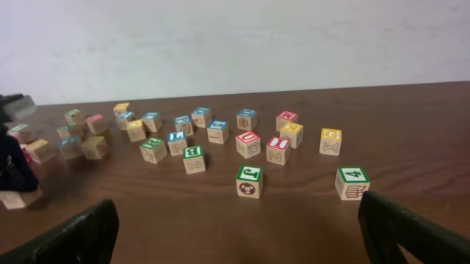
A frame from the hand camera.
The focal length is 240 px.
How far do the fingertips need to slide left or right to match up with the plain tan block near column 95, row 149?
9 in to the left

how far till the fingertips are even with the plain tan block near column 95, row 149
11 in

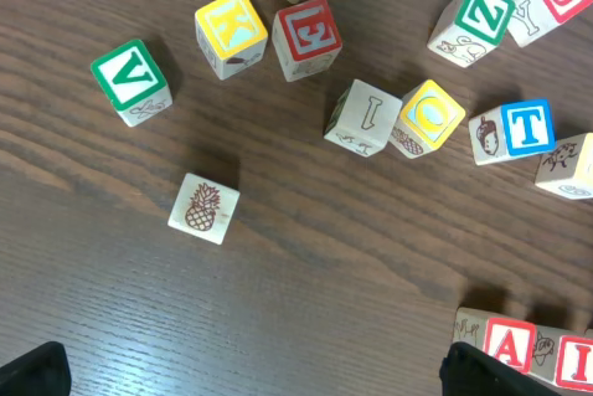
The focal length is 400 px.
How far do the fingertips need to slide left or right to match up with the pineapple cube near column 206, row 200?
1 in to the left

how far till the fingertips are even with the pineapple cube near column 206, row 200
5 in

